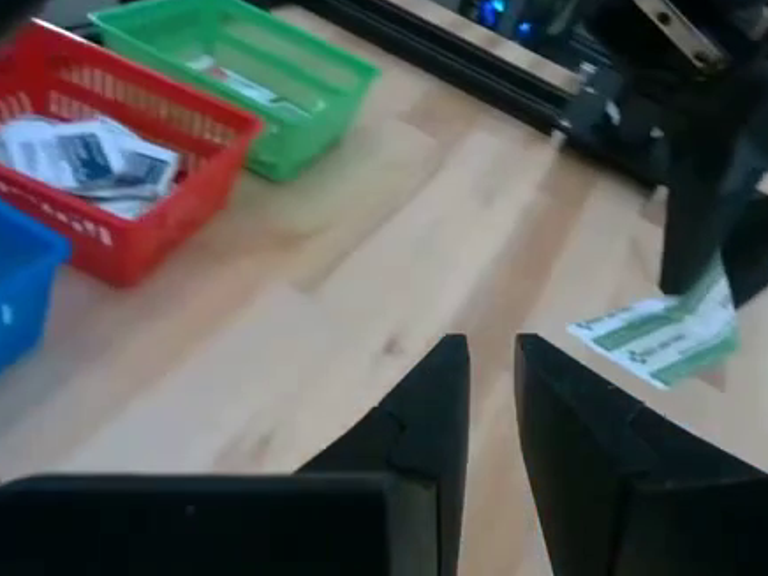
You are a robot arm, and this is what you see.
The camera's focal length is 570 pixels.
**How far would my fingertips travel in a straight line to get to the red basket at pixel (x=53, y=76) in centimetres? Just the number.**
35.1

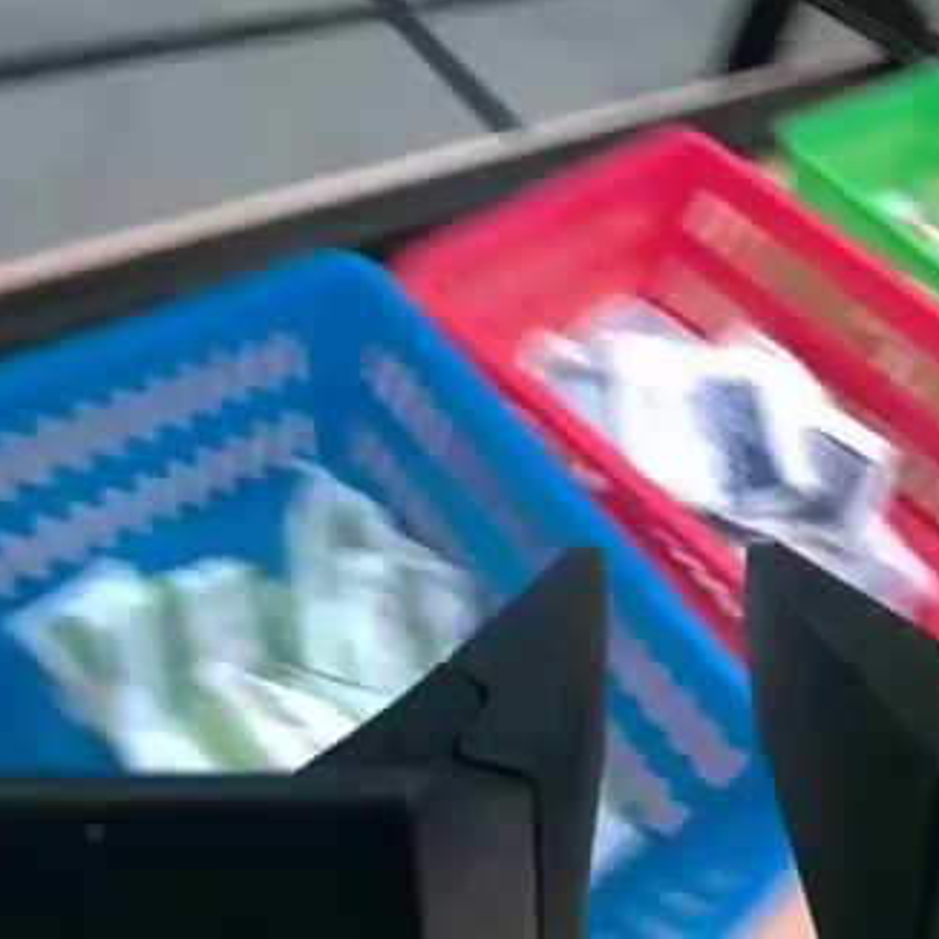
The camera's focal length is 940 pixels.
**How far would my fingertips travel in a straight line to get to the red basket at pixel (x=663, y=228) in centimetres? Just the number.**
19.5

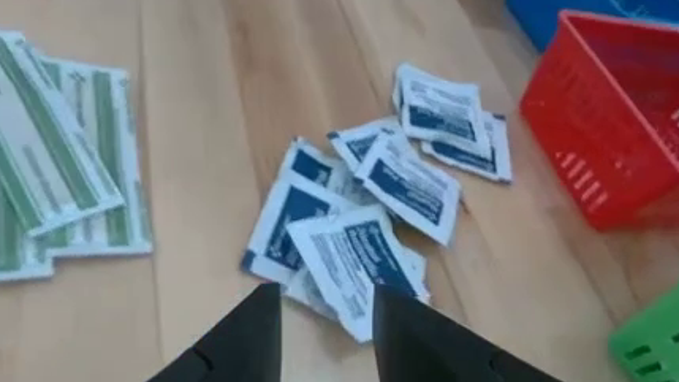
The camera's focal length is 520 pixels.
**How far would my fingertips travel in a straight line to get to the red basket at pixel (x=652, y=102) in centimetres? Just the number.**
34.5

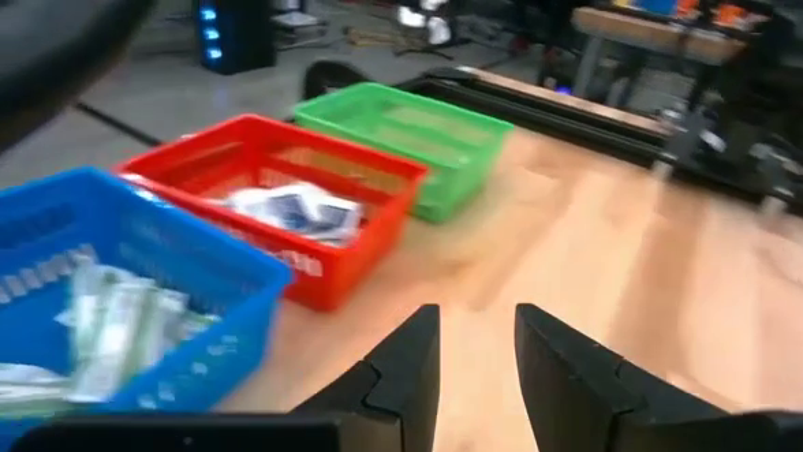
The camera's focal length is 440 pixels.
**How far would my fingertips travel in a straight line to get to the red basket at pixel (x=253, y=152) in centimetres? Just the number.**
28.7

